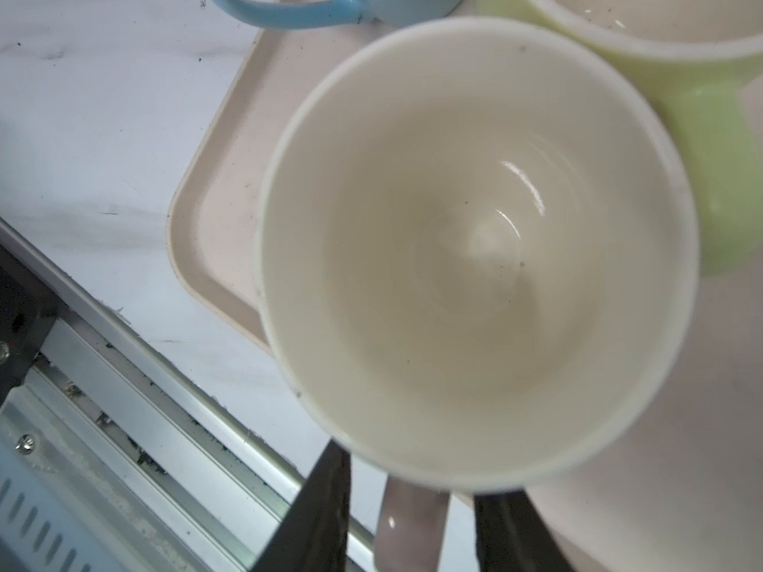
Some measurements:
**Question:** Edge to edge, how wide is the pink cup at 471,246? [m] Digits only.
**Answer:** 0.078

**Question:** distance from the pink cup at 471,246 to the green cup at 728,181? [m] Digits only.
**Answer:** 0.084

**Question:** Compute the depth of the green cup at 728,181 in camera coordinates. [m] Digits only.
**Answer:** 0.074

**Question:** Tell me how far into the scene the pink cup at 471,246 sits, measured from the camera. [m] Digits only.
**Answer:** 0.148

